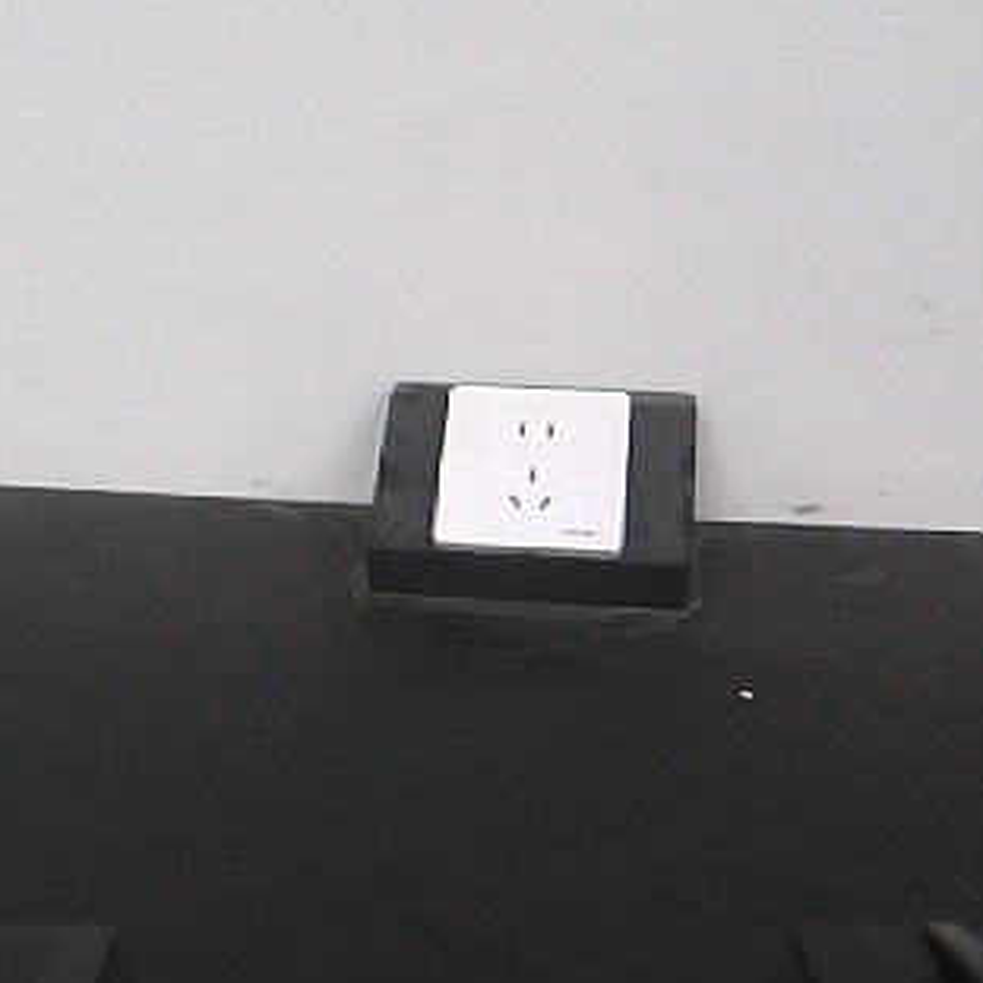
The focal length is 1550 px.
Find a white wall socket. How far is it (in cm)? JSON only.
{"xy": [535, 459], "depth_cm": 71.0}
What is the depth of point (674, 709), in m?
0.63
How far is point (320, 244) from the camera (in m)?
0.72
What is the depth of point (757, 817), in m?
0.57
